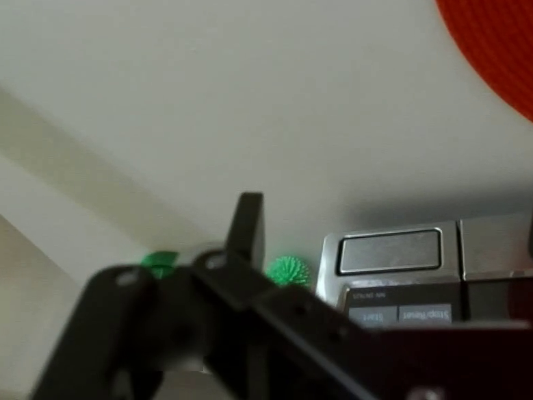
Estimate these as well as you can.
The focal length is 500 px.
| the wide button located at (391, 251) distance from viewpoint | 306 millimeters. |
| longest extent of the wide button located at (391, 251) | 63 millimeters. |
